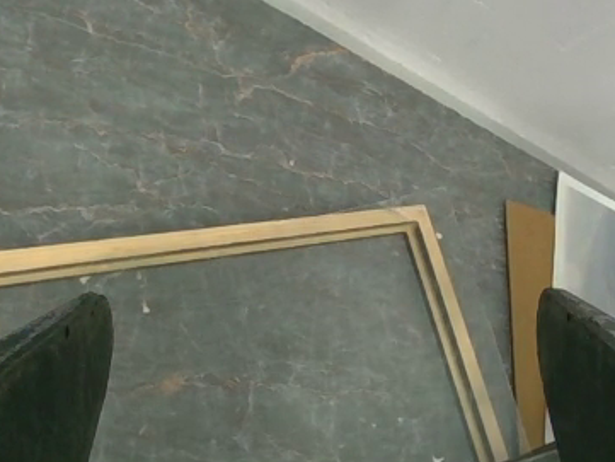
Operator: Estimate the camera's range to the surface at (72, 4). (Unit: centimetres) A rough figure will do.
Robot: About 60cm from the camera.
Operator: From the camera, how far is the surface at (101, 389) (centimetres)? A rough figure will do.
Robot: Maybe 14cm.
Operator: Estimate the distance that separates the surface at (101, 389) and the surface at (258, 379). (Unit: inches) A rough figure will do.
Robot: Around 17in.
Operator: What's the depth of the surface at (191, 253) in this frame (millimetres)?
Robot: Roughly 567mm.
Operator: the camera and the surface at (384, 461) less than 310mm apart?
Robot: Nope
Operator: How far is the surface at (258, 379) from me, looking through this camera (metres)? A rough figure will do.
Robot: Estimated at 0.56m.
